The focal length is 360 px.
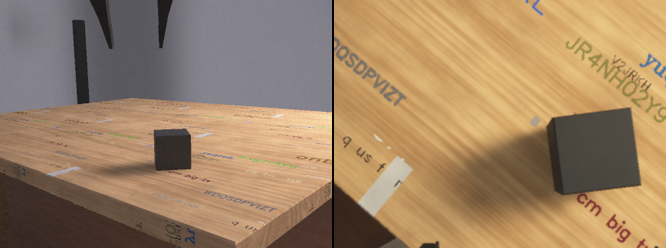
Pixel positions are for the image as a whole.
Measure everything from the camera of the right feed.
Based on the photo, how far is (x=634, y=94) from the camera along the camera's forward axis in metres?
0.30

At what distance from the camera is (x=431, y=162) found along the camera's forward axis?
0.999 feet

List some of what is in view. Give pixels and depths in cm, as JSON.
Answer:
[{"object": "cube", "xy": [593, 151], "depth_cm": 24.4}]

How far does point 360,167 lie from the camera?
0.31 metres

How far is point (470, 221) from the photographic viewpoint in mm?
296

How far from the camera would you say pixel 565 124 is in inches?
9.75

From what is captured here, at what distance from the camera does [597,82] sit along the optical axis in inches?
12.05
